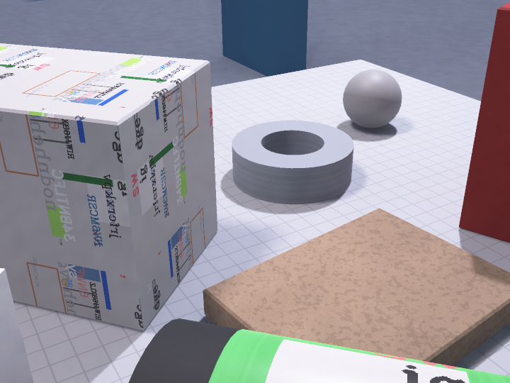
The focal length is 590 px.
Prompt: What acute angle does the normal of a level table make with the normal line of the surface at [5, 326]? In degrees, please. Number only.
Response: 90

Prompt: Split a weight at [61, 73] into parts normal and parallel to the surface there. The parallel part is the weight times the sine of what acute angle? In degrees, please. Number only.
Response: 0

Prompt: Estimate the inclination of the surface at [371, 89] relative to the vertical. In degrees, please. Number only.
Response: 38

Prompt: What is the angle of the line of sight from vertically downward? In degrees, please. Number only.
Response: 62

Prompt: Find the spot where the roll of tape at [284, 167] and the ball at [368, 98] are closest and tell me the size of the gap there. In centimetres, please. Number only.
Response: 3.8

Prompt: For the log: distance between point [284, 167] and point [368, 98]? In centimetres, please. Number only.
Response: 9.8

